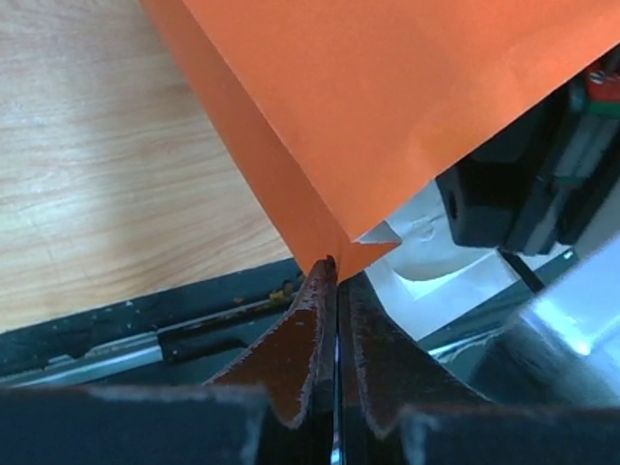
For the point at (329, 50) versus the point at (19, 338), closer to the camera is the point at (329, 50).
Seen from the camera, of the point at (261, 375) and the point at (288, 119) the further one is the point at (288, 119).
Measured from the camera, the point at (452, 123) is 11.5 centimetres away.
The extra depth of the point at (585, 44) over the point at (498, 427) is 7.6 centimetres.
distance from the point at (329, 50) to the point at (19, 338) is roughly 31.1 centimetres
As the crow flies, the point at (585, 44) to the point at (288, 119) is 5.9 centimetres.
